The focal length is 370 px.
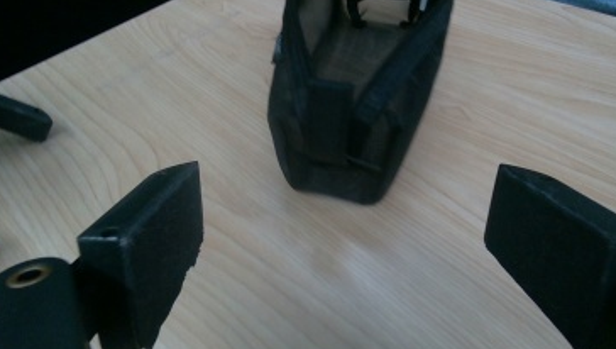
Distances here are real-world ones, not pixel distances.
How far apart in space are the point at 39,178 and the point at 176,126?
9.1 centimetres

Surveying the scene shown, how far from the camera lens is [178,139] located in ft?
0.810

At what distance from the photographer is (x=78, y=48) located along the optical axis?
330mm

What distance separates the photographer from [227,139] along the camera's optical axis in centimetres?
24.4

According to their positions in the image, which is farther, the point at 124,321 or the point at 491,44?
the point at 491,44

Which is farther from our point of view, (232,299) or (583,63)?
(583,63)

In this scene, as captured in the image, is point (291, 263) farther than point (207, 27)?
No

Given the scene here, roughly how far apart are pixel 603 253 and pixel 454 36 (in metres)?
0.287

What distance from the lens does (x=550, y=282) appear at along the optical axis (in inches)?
2.98

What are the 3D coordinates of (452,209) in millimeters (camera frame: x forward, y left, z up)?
(200, -79, -19)

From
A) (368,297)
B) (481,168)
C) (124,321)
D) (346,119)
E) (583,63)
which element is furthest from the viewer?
(583,63)

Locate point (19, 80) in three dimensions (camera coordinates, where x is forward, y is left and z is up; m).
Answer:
(0.303, 0.242, 0.079)

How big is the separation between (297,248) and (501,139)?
0.147 meters

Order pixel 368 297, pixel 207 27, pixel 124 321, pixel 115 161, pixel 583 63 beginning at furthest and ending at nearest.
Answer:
pixel 207 27
pixel 583 63
pixel 115 161
pixel 368 297
pixel 124 321

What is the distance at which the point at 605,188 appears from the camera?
20.3 cm

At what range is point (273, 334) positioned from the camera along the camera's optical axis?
0.539 ft

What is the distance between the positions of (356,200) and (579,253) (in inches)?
5.39

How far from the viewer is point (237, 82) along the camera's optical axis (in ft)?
0.930

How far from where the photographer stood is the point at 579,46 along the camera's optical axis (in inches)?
11.43

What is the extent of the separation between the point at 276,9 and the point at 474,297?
30.6 centimetres

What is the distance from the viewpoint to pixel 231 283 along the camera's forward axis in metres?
0.180

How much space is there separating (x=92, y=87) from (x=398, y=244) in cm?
26.4

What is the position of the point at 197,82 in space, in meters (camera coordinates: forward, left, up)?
(0.287, 0.087, 0.073)
